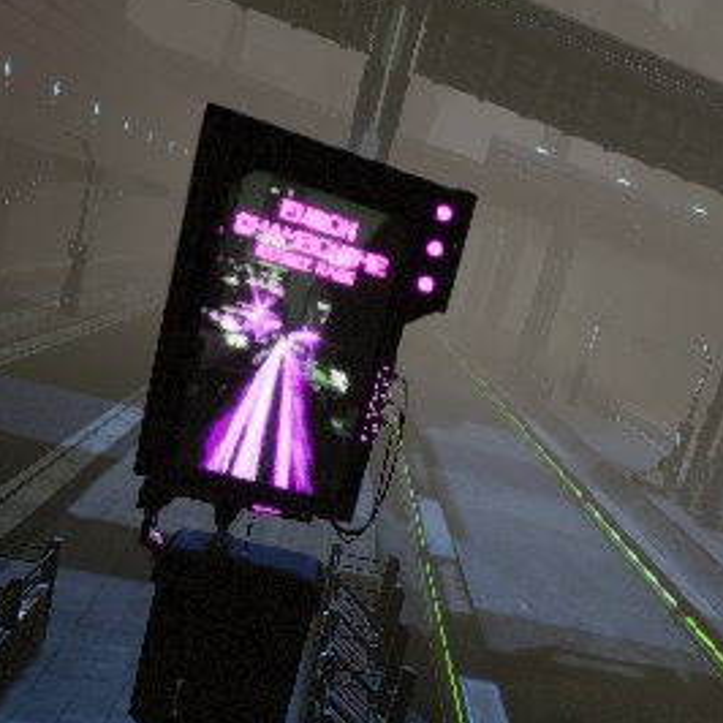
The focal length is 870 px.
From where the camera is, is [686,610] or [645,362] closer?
[686,610]

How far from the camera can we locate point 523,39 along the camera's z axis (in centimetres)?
2414

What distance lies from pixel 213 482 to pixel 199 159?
2728 mm

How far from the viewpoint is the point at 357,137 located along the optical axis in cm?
2500

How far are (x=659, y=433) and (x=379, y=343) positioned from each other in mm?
45316

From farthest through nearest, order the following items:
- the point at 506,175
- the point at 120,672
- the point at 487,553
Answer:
the point at 506,175
the point at 487,553
the point at 120,672

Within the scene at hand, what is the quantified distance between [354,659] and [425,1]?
18.8 meters

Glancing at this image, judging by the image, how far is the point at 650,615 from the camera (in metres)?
19.9

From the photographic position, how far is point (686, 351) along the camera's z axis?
66.0 meters

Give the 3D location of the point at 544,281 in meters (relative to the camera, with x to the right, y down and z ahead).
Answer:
(13.29, -5.51, 62.80)

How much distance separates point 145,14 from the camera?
9389 centimetres

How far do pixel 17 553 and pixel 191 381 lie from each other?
619 centimetres

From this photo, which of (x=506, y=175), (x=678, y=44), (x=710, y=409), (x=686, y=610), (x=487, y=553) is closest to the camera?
(x=686, y=610)

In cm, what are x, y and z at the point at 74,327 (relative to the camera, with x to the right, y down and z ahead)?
(-874, -70, 3134)

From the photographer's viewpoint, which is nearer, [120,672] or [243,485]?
[243,485]

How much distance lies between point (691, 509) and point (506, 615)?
1430cm

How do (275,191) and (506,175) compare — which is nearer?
(275,191)

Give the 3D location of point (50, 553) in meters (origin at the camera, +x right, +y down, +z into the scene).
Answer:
(-3.34, 2.22, 10.42)

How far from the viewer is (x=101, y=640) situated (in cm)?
1101

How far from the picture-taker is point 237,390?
834cm

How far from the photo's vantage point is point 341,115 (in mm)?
59187

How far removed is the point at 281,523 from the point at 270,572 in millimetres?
8632

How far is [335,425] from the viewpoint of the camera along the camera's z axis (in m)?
8.37
